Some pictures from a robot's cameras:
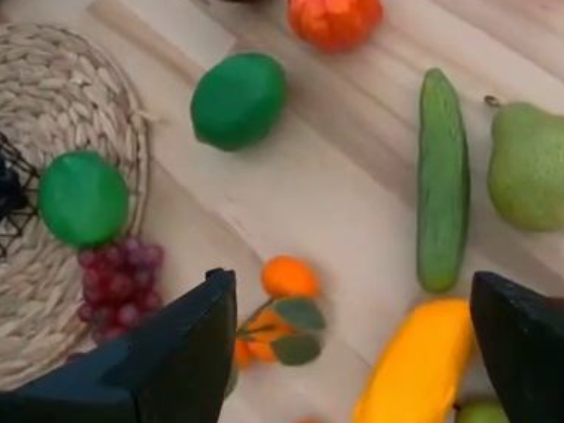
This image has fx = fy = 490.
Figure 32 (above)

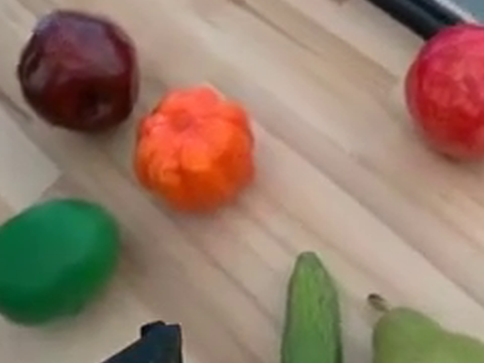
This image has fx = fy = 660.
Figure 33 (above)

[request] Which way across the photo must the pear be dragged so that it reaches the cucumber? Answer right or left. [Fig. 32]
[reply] left
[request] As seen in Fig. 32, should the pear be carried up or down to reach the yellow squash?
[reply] down
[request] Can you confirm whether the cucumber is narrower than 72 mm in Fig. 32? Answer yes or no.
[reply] yes
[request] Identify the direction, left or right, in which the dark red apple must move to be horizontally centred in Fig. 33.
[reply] right
